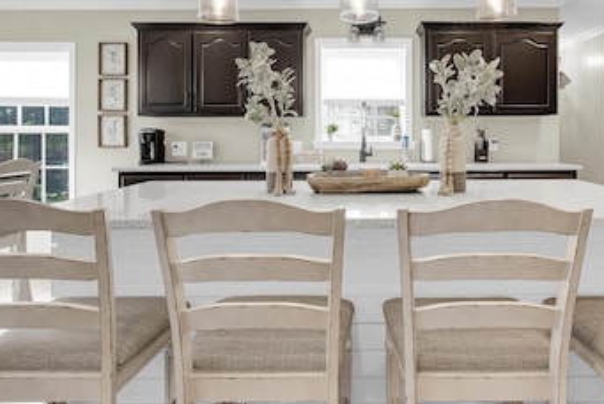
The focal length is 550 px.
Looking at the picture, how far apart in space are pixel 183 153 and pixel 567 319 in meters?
4.54

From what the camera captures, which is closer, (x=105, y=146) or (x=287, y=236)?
(x=287, y=236)

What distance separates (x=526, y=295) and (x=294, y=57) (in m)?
3.44

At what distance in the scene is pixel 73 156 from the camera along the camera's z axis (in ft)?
18.3

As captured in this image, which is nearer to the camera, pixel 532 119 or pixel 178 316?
pixel 178 316

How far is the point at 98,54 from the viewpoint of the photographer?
5.41 m

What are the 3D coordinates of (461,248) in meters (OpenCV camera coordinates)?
(0.56, 0.16, 1.90)

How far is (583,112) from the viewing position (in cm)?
651

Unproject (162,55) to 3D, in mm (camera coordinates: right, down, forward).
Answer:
(-1244, -1336, 5034)

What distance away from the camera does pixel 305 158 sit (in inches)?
201

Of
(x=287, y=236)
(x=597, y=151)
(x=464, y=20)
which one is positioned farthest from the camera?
(x=597, y=151)

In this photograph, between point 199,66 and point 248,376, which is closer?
point 248,376

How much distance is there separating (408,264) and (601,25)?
235 inches

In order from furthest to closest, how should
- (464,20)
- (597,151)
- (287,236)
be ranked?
1. (597,151)
2. (464,20)
3. (287,236)

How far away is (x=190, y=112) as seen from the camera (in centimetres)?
507

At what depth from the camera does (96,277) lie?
1.45 metres

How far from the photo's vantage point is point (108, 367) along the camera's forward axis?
154 cm

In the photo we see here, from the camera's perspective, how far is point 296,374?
148 cm

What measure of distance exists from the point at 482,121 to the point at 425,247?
11.7 feet

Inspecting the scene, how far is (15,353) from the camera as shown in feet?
5.31

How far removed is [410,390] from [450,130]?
1227 millimetres

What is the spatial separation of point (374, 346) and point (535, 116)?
3.66 meters

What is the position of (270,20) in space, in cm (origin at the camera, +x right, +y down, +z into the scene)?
(-29, -175, 518)
